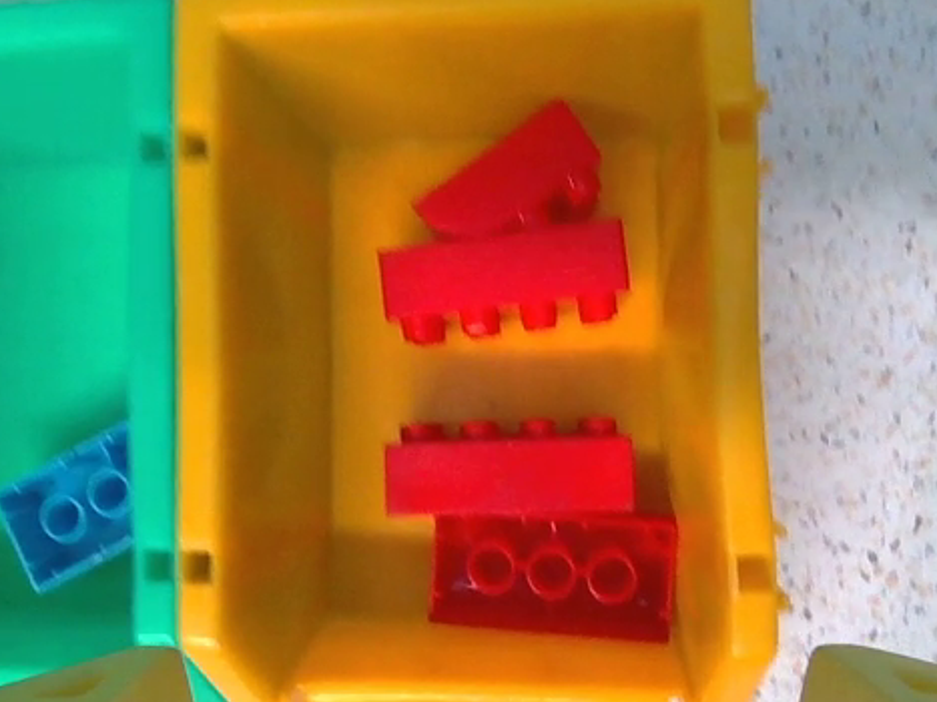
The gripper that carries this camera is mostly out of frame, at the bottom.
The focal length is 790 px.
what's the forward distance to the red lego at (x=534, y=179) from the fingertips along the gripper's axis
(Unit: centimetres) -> 13.8 cm
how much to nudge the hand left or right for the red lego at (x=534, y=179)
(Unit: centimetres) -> 1.1 cm right
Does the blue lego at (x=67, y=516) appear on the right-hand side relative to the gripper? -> No
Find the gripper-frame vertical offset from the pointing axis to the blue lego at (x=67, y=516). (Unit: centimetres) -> 6.0 cm down
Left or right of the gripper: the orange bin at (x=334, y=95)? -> Left
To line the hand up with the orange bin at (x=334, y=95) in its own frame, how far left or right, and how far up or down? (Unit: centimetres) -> 4.0 cm left and 5.2 cm up
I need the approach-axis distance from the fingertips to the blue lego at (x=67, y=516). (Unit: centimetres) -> 11.8 cm
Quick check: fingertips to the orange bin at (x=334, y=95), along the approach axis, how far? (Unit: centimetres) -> 14.3 cm
